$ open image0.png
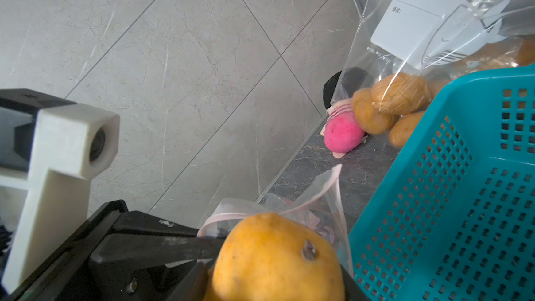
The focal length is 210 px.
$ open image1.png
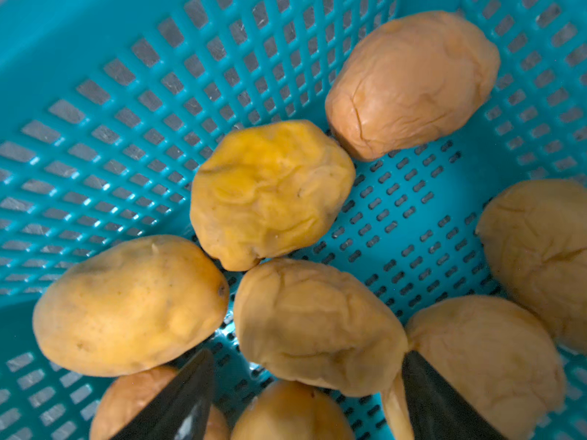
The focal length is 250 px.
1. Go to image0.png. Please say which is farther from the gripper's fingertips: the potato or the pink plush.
The pink plush
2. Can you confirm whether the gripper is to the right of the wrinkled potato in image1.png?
Yes
